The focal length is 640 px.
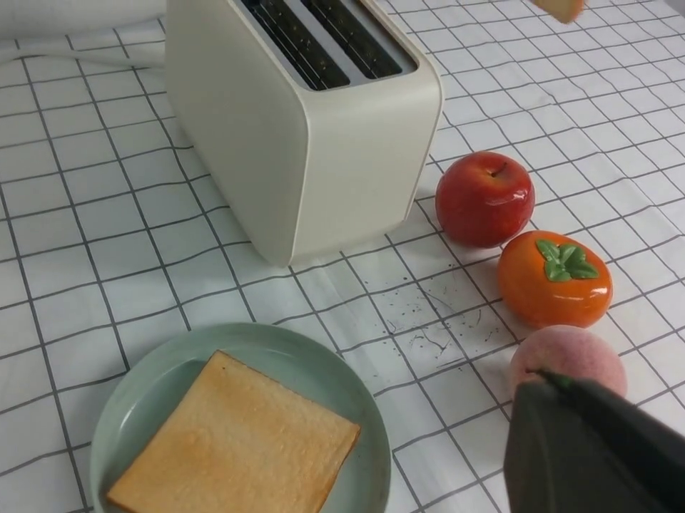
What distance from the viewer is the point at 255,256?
510 mm

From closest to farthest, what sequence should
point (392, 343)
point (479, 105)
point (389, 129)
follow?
point (389, 129)
point (392, 343)
point (479, 105)

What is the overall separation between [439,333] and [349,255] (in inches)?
3.82

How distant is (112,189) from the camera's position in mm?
523

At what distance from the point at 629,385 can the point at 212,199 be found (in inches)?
14.26

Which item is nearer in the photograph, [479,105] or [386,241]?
[386,241]

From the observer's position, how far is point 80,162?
1.755ft

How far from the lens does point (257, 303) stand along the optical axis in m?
0.483

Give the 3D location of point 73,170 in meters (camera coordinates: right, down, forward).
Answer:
(-0.224, -0.072, 0.528)

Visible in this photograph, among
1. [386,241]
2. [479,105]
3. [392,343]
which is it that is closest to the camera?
[392,343]

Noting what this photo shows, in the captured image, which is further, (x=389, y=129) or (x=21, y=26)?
(x=21, y=26)

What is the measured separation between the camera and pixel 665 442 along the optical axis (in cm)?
9.7

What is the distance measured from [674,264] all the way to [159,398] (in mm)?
468

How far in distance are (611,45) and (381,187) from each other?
538mm

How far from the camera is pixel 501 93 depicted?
2.380ft

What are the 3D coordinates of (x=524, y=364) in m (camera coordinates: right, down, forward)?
(0.124, 0.074, 0.449)

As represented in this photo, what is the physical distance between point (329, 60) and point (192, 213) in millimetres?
176

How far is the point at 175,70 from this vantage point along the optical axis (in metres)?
0.538

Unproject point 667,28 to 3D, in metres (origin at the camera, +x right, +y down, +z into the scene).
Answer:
(0.440, -0.310, 0.908)

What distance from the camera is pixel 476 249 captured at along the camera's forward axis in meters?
0.571

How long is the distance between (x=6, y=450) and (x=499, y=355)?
1.148 feet

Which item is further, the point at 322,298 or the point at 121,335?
the point at 322,298

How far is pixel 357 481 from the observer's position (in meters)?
0.408
